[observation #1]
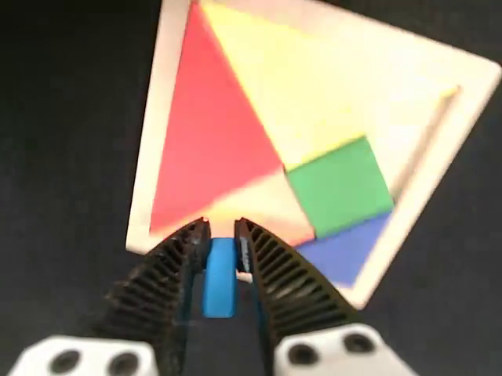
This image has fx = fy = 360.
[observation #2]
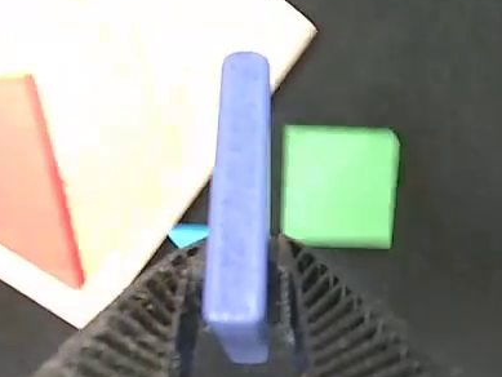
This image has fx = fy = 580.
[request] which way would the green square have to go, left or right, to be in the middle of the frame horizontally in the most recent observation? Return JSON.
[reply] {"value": "left"}
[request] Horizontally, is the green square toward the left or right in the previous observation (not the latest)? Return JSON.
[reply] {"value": "right"}
